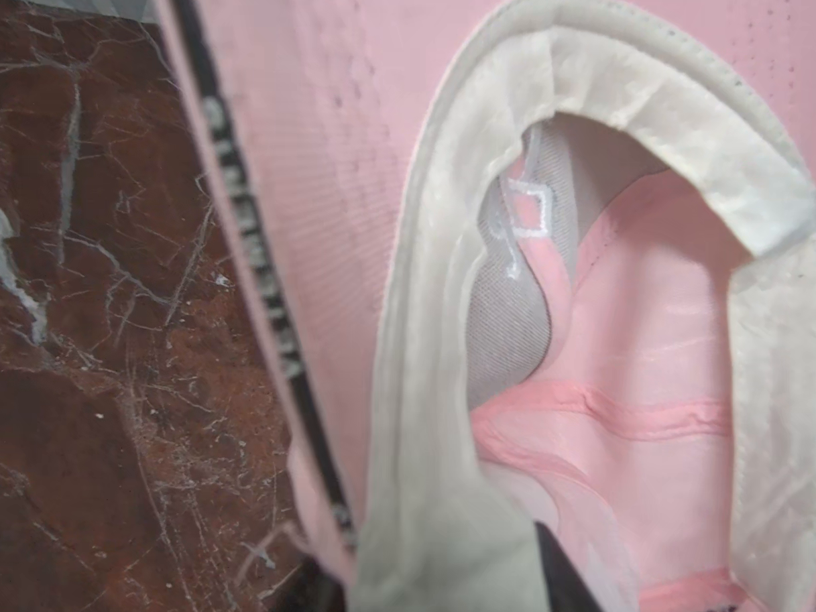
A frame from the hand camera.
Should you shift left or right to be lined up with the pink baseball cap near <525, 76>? right
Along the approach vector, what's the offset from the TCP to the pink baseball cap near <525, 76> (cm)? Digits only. 4.2
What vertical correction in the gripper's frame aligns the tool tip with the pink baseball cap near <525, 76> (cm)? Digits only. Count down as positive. -8.1
